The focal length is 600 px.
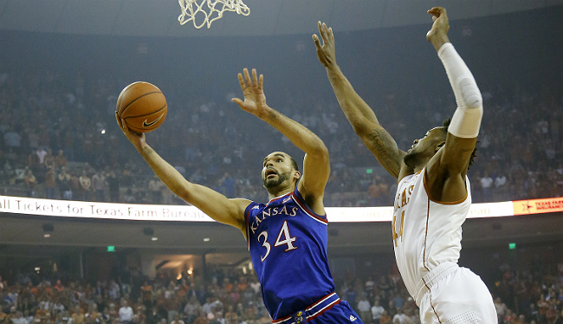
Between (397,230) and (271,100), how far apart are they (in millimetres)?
18682

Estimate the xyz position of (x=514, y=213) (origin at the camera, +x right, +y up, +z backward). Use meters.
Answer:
(6.03, -1.33, -15.54)

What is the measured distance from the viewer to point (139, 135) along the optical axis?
402 cm

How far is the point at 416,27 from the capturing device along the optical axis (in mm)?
21859

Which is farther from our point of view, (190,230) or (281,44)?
(281,44)

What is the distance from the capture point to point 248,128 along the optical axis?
1916 centimetres

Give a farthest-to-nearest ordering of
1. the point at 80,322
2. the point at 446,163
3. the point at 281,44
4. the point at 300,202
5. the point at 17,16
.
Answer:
the point at 281,44
the point at 17,16
the point at 80,322
the point at 300,202
the point at 446,163

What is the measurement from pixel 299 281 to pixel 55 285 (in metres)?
11.6

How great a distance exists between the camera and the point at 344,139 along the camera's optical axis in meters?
18.7

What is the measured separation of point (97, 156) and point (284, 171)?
12.9 metres

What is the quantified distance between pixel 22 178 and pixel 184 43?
30.8ft

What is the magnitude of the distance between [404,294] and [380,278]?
1020 millimetres

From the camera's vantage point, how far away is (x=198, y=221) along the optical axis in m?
15.3

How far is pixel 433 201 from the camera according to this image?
2.79 metres

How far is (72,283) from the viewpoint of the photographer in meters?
14.1

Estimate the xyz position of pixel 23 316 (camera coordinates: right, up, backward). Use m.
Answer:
(-5.24, -3.15, -12.24)

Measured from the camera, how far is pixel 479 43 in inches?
840

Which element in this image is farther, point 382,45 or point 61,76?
point 382,45

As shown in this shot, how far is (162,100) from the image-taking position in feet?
14.2

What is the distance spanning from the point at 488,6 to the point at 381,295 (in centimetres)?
1113

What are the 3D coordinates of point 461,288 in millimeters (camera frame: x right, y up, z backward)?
(778, -546, -2604)

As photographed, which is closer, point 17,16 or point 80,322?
point 80,322

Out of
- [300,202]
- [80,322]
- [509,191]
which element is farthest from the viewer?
[509,191]
